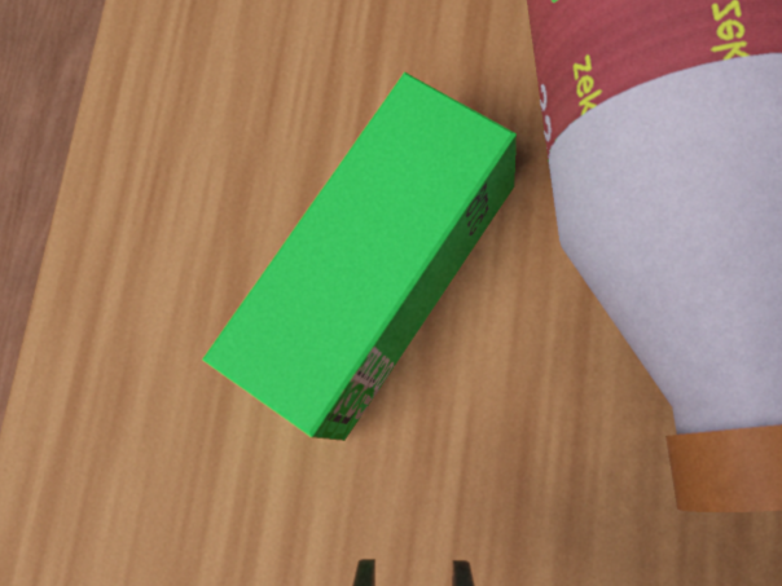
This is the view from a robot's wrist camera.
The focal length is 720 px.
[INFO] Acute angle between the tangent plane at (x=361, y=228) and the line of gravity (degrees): 90
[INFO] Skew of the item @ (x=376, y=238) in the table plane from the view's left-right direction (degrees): 56
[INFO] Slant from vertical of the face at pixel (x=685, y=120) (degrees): 72
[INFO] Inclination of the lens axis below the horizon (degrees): 74
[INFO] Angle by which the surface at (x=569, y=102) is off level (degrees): 62
